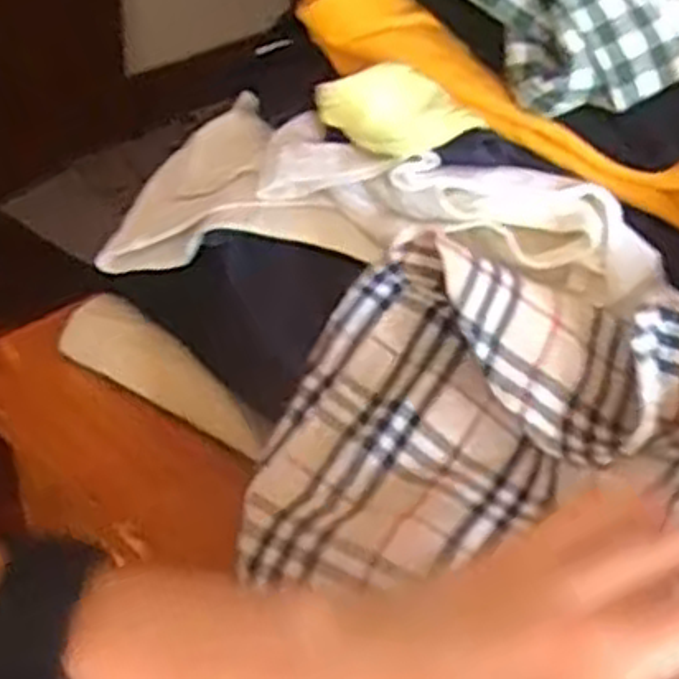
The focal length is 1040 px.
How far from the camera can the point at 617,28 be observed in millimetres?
395

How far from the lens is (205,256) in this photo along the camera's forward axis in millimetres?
465

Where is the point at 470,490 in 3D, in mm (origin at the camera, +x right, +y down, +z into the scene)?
(46, 53, 374)

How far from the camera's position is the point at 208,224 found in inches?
17.84

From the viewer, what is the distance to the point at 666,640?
0.878 feet

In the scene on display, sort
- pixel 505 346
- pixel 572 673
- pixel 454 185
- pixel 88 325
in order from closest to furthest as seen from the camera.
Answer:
pixel 572 673 < pixel 505 346 < pixel 454 185 < pixel 88 325

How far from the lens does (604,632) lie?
26.9 cm

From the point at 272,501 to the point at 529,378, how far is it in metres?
0.101

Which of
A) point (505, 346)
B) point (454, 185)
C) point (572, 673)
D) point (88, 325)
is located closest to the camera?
point (572, 673)

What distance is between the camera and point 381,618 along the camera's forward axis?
27.7 centimetres

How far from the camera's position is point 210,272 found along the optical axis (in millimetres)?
467

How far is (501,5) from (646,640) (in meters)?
0.251

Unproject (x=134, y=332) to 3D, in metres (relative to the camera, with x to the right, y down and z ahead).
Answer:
(-0.096, -0.004, 0.485)

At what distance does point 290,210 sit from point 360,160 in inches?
1.44

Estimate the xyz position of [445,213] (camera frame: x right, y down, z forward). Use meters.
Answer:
(0.042, -0.051, 0.414)

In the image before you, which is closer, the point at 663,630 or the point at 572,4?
the point at 663,630

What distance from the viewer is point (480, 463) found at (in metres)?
0.384

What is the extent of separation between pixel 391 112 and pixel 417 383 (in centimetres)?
10.8

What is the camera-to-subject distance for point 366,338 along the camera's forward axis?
0.404 metres

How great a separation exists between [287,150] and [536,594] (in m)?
0.240

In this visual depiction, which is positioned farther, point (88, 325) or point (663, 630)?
point (88, 325)
